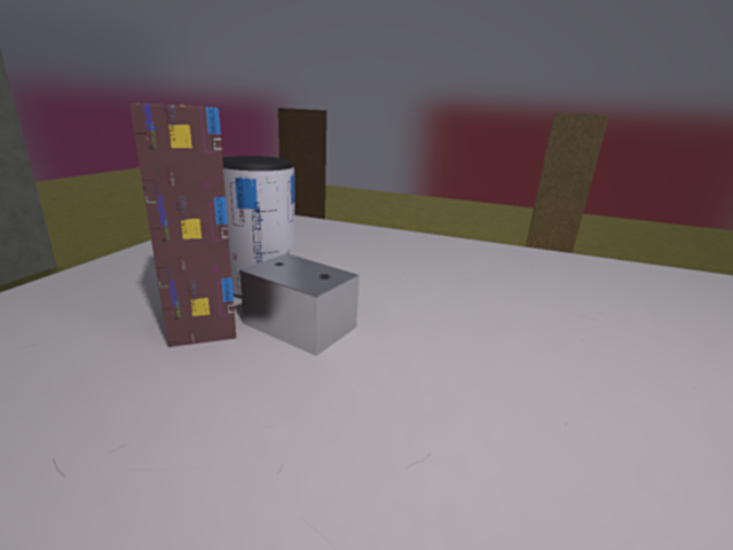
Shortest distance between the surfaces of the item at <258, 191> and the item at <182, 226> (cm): 0.8
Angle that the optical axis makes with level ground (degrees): 22
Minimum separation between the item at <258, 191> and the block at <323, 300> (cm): 0.9
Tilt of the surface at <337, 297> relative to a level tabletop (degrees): 90
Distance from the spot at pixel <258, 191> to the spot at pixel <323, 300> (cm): 11.4
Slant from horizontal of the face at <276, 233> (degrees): 90
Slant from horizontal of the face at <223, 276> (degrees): 90
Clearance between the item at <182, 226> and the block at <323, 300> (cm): 0.6
